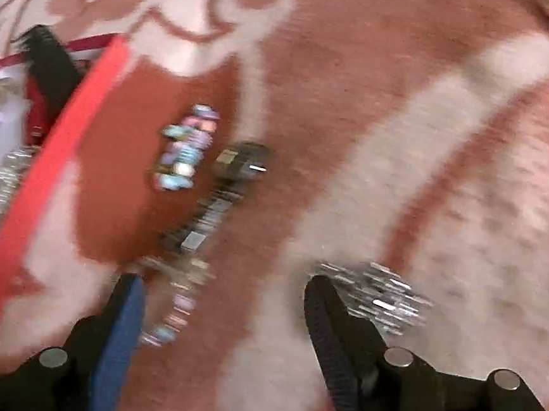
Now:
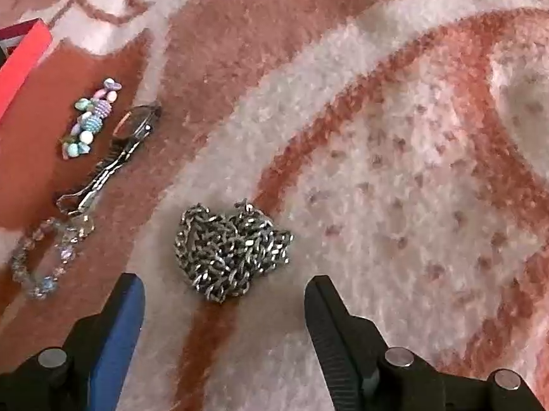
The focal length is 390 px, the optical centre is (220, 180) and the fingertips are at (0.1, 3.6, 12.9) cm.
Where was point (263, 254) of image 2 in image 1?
[398, 316]
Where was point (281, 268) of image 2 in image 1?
[416, 330]
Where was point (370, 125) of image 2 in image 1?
[481, 186]
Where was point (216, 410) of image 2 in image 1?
out of view
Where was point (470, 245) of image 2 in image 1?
out of view
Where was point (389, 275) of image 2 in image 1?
[501, 335]
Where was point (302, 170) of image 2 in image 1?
[422, 230]
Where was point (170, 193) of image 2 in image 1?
[291, 244]
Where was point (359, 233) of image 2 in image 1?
[477, 295]
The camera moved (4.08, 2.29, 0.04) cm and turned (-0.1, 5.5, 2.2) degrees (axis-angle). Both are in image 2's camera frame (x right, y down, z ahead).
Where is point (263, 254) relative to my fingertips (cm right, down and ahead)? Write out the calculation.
In image 1: (398, 316)
Lens distortion: too large to triangulate
Depth by eye ~ 14.0 cm
Right of the camera = (x - centre x) * depth / focal length = (263 - 220) * 14.0 / 390 = 1.5 cm
Down from the camera = (y - centre y) * depth / focal length = (254 - 180) * 14.0 / 390 = 2.7 cm
From the fingertips = (right, down, depth) - fingertips = (1.5, 2.7, 14.0) - (0.1, 3.6, 12.9) = (1.4, -0.9, 1.1) cm
If I closed now, would that point be between the fingertips? maybe
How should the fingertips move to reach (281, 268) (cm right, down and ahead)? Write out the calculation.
In image 1: (416, 330)
Lens distortion: too large to triangulate
Depth by eye ~ 13.7 cm
Right of the camera = (x - centre x) * depth / focal length = (281 - 220) * 13.7 / 390 = 2.1 cm
Down from the camera = (y - centre y) * depth / focal length = (268 - 180) * 13.7 / 390 = 3.1 cm
From the fingertips = (right, down, depth) - fingertips = (2.1, 3.1, 13.7) - (0.1, 3.6, 12.9) = (2.0, -0.5, 0.8) cm
If I closed now, would that point be between the fingertips? maybe
